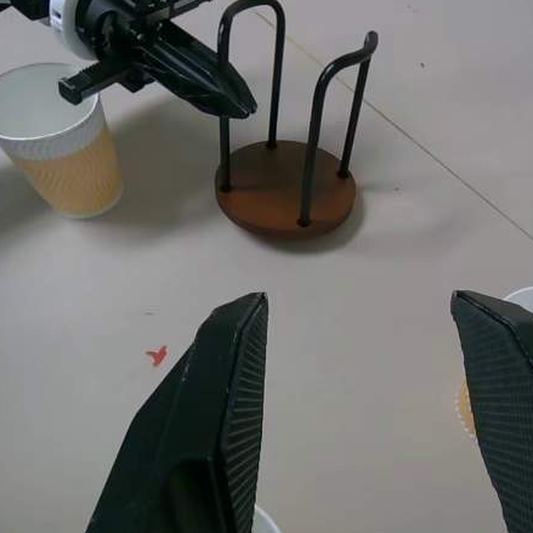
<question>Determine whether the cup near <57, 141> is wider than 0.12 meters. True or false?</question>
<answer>false</answer>
